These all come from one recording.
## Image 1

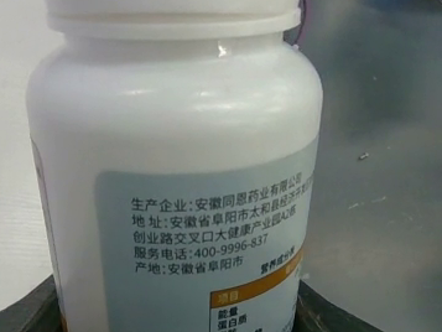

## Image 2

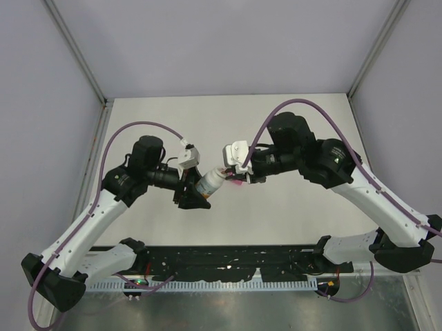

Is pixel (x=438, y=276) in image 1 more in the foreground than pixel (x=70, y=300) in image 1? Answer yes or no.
No.
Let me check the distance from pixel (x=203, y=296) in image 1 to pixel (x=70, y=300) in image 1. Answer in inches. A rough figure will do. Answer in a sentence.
In the real scene, pixel (x=203, y=296) in image 1 and pixel (x=70, y=300) in image 1 are separated by 1 inch, point to point.
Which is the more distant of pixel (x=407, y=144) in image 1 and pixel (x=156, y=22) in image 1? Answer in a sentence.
Between pixel (x=156, y=22) in image 1 and pixel (x=407, y=144) in image 1, the one that lies farther from the camera is pixel (x=407, y=144) in image 1.
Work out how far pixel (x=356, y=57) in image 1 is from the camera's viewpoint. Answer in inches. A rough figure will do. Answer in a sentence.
Pixel (x=356, y=57) in image 1 lies at roughly 26 inches from the camera.
